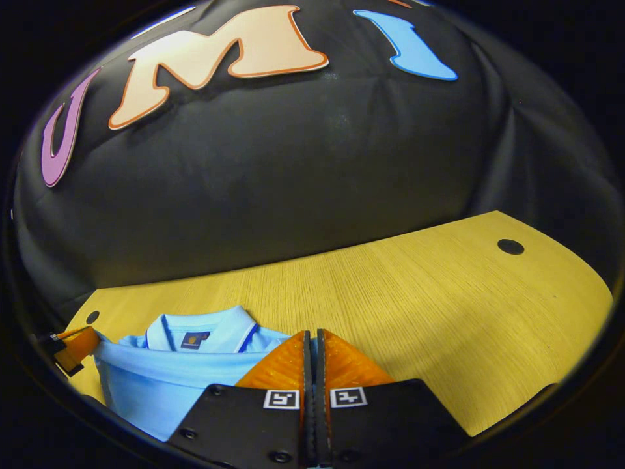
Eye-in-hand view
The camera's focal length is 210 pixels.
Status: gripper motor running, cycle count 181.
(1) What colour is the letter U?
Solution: Purple.
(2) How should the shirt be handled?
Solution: Grip the fabric gently, without snagging it.
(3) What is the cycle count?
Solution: 181
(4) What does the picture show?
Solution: A light blue collared shirt lies on a wooden table in front of a dark backdrop with large letters, seen past a gripper's closed fingers.
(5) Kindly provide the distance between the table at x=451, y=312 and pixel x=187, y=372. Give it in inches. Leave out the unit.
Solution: 11.1
